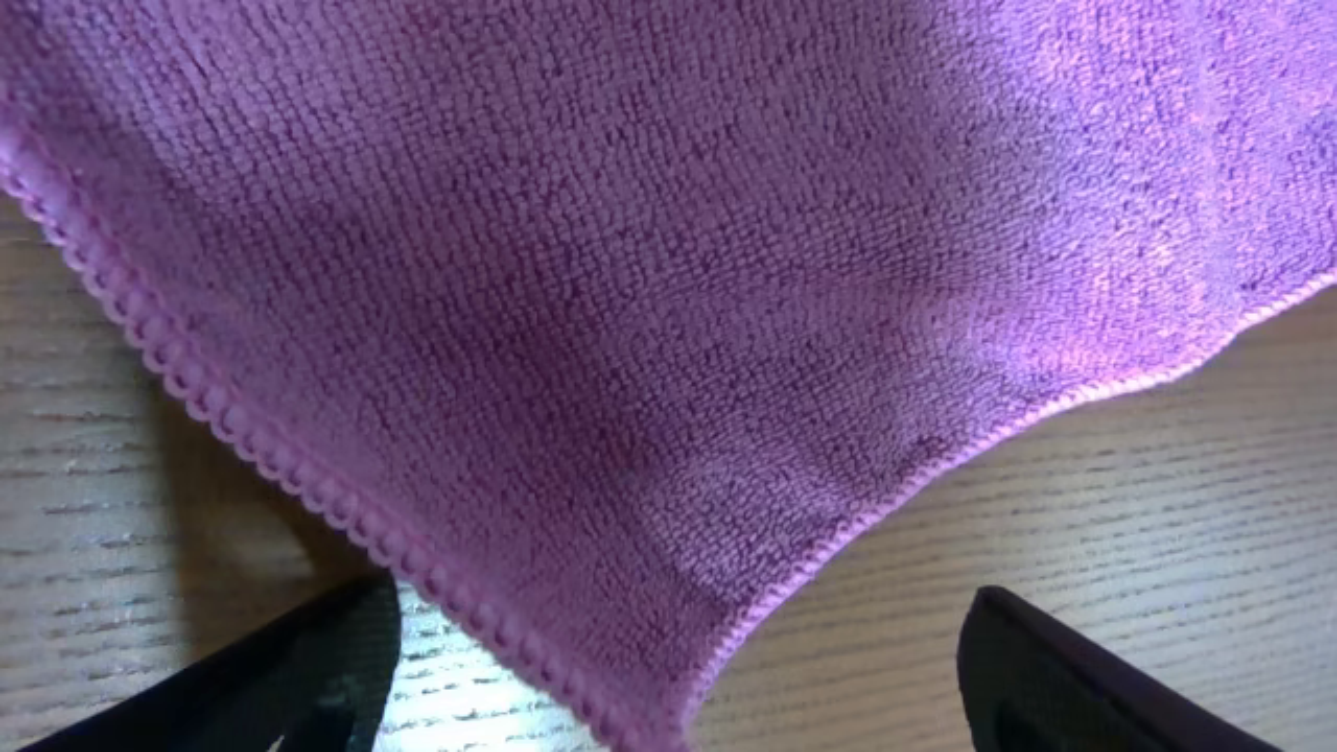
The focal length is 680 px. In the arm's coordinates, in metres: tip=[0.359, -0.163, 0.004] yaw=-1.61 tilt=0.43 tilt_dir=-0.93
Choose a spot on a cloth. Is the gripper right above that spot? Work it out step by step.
Cloth: at (600, 274)
Where the gripper would land: (655, 598)
Offset right in the picture ≈ -0.007 m
Offset up in the picture ≈ 0.047 m
Picture right, in the arm's axes = (cos(yaw), sin(yaw)) = (cos(-1.61), sin(-1.61)) = (-0.039, -0.999)
Picture up, in the arm's axes = (-sin(yaw), cos(yaw)) = (0.999, -0.039)
Move = offset right * picture right + offset up * picture up = -0.007 * (-0.039, -0.999) + 0.047 * (0.999, -0.039) = (0.047, 0.005) m
Target = tip + move = (0.359, -0.163) + (0.047, 0.005) = (0.406, -0.158) m
Length of the move = sqrt(0.047^2 + 0.005^2) = 0.047 m
Lined up (within 0.02 m)? 0.047 >= 0.02, so no
